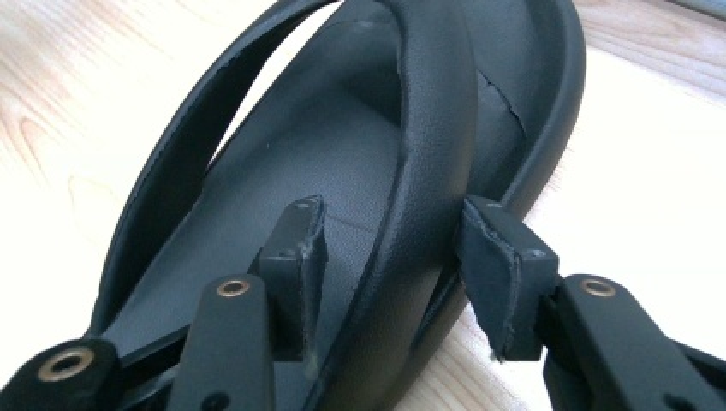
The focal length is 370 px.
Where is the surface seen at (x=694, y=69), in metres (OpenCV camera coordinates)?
(0.134, -0.055, 0.150)

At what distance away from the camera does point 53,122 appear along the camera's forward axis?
201 millimetres

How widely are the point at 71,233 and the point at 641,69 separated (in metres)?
0.262

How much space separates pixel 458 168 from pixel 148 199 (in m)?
0.115

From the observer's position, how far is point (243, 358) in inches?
2.12

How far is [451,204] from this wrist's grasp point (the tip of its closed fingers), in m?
0.027

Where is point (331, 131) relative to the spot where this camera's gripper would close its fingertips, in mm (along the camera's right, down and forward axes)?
(-23, -40, 54)

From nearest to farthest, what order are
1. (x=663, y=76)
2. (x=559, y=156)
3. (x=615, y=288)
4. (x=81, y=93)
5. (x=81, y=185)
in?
(x=615, y=288) → (x=559, y=156) → (x=663, y=76) → (x=81, y=185) → (x=81, y=93)

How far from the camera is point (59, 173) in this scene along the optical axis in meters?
0.187

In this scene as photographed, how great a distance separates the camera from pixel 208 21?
210mm

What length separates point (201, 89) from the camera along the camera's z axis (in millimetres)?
126

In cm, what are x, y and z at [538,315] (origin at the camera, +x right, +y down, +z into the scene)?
(3.4, 2.1, 7.1)

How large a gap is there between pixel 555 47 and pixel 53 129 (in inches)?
9.77

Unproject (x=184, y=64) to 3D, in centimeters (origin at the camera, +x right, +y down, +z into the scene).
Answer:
(-9.6, -7.6, 20.0)

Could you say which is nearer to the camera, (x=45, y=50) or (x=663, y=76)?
(x=663, y=76)

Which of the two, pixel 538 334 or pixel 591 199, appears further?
pixel 591 199

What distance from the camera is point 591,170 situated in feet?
0.465

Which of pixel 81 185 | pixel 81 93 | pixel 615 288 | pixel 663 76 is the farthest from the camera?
pixel 81 93

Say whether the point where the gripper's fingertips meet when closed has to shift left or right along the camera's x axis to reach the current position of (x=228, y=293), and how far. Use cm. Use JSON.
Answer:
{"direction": "left", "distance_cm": 3.3}

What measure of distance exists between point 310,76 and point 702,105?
162 millimetres

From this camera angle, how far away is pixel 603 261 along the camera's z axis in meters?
0.129

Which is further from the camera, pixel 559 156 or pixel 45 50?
pixel 45 50

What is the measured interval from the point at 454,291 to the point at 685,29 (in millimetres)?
161

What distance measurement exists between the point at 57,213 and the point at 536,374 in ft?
0.714

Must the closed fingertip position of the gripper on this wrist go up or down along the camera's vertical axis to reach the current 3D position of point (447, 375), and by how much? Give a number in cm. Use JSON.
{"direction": "down", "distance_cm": 5.1}

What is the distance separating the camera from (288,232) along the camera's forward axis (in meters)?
0.080

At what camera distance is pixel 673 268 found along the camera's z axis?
0.125 m
